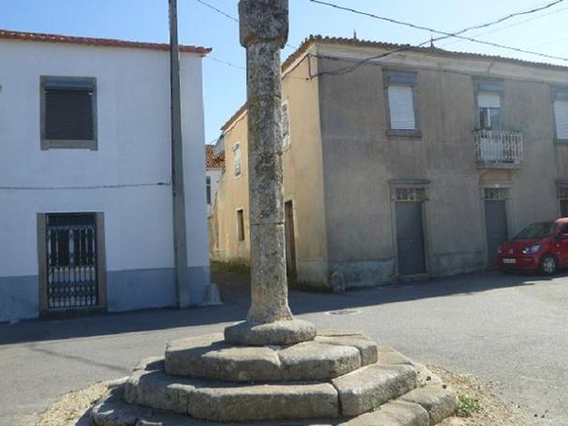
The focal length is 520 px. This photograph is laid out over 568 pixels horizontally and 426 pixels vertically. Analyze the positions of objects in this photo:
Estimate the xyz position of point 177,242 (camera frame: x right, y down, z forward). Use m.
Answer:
(-2.52, 0.71, 12.15)

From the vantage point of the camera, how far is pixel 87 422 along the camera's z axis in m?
4.35

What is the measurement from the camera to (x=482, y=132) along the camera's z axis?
16.1 meters

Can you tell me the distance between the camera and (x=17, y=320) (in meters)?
11.3

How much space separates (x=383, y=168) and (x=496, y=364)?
30.6 feet

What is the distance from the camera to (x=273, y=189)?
516cm

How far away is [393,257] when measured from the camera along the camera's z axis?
14.5 meters

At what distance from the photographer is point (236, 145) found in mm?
20765

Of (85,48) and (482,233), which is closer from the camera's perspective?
(85,48)

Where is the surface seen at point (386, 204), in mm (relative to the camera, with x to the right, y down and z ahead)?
(2874, -226, 14651)

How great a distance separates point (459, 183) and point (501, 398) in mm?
11739

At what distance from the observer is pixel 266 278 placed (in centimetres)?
510

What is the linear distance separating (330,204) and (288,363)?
386 inches

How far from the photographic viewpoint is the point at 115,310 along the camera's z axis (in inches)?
470

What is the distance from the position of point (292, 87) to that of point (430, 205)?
17.6 ft

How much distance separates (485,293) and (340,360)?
8442 millimetres

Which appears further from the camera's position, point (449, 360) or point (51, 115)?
point (51, 115)

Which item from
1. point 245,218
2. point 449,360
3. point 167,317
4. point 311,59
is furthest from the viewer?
point 245,218

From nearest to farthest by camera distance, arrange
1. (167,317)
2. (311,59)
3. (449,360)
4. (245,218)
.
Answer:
(449,360)
(167,317)
(311,59)
(245,218)

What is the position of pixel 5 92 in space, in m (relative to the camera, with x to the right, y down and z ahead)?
(-6.40, -2.77, 11.62)

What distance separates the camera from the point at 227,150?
72.6 feet

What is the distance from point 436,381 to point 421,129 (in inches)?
458

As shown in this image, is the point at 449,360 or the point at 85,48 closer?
the point at 449,360
